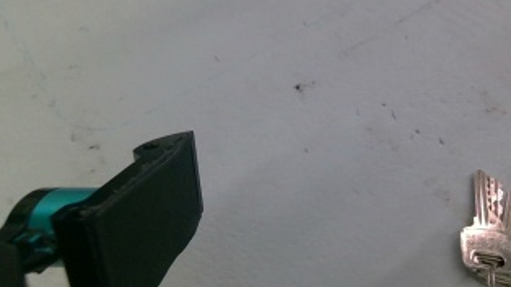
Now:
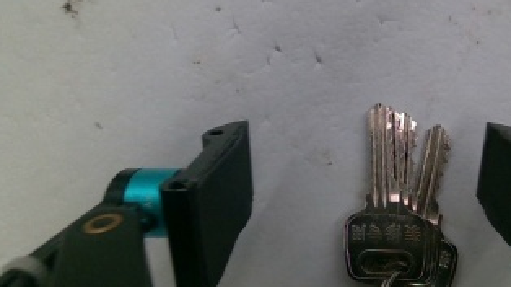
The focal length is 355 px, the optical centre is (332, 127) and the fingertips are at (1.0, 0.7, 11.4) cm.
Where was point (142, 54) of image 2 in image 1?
[337, 119]
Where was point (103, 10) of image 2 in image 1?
[317, 92]
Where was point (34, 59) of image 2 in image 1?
[273, 109]
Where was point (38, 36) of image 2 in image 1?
[277, 98]
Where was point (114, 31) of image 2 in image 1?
[322, 104]
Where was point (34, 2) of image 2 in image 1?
[279, 81]
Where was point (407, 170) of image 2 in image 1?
[498, 209]
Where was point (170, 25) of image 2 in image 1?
[355, 107]
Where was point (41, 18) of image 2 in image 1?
[281, 90]
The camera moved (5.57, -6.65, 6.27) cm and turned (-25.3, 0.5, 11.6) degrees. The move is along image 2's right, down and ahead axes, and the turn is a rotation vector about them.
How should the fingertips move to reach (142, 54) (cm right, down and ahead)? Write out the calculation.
Same point in image 1: (337, 119)
Lens distortion: small
Corrected for the turn = (337, 119) rotated by (25.3, -0.5, -11.6) degrees = (315, -50)
Shift in x = 315 - 142 = 173 px
Pixels from centre = 315 - 332 = -17 px
Depth = (focal length · move right - pixels from centre · move ahead) / shift = (355 · 5.57 - (-17) · 6.27) / 173 = (1977.35 - (-106.59)) / 173 = 2083.94 / 173 = 12.0 cm
Right of the camera = (x - centre x) · depth / focal length = (142 - 332) · 12.0 / 355 = -6.4 cm
Down from the camera = (y - centre y) · depth / focal length = (54 - 127) · 12.0 / 355 = -2.5 cm
From the fingertips = (right, down, depth) - fingertips = (-6.4, -2.5, 12.0) - (1.0, 0.7, 11.4) = (-7.4, -3.2, 0.6) cm
Would the fingertips close on that exact spot? no
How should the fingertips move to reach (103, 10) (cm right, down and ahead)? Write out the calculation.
Same point in image 1: (317, 92)
Lens distortion: small
Corrected for the turn = (317, 92) rotated by (25.3, -0.5, -11.6) degrees = (286, -79)
Shift in x = 286 - 103 = 183 px
Pixels from centre = 286 - 332 = -46 px
Depth = (focal length · move right - pixels from centre · move ahead) / shift = (355 · 5.57 - (-46) · 6.27) / 183 = (1977.35 - (-288.42)) / 183 = 2265.77 / 183 = 12.4 cm
Right of the camera = (x - centre x) · depth / focal length = (103 - 332) · 12.4 / 355 = -8.0 cm
Down from the camera = (y - centre y) · depth / focal length = (10 - 127) · 12.4 / 355 = -4.1 cm
From the fingertips = (right, down, depth) - fingertips = (-8.0, -4.1, 12.4) - (1.0, 0.7, 11.4) = (-9.0, -4.8, 1.0) cm
Would the fingertips close on that exact spot? no
